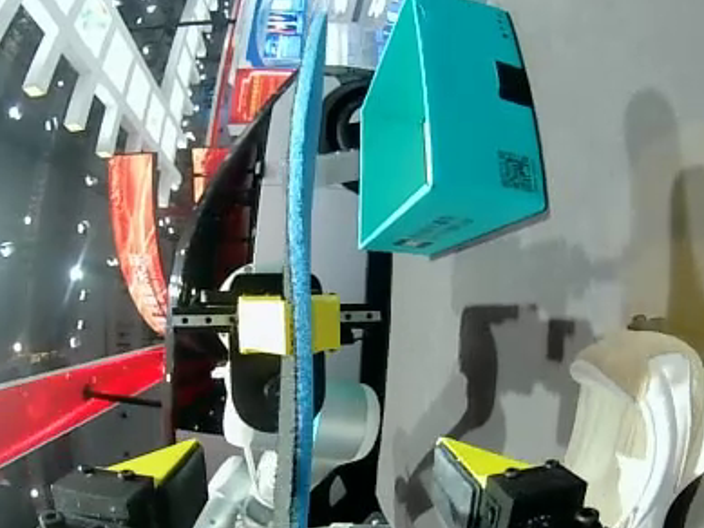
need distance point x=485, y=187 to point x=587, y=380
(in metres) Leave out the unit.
0.238
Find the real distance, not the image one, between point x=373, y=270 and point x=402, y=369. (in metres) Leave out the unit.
1.909
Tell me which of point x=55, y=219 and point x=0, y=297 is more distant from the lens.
point x=55, y=219
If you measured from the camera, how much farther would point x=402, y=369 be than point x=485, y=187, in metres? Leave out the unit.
0.480
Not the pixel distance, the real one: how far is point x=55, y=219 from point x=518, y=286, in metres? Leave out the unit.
6.498
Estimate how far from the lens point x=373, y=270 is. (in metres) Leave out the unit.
2.743
